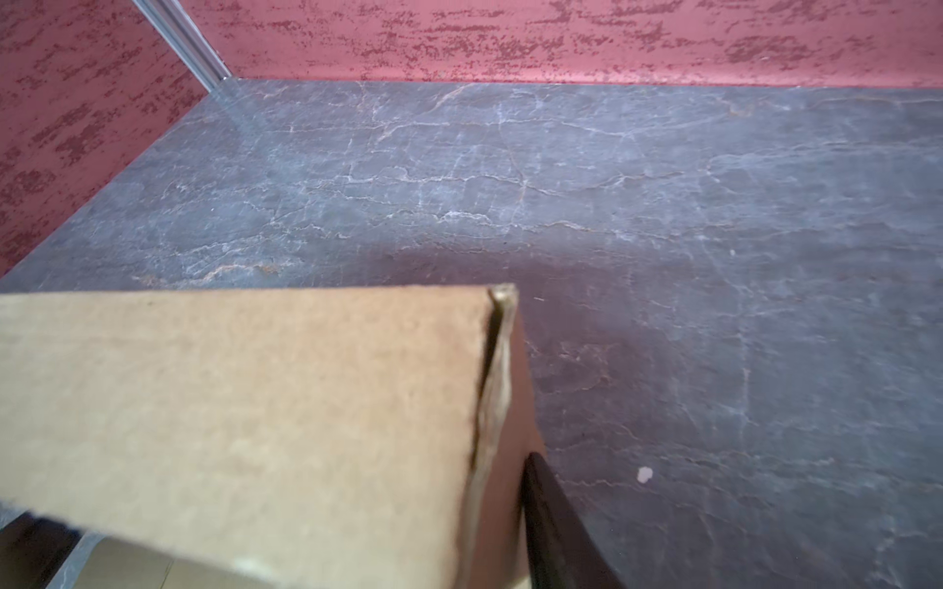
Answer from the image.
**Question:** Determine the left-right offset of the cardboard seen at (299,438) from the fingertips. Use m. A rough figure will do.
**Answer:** left by 0.03 meters

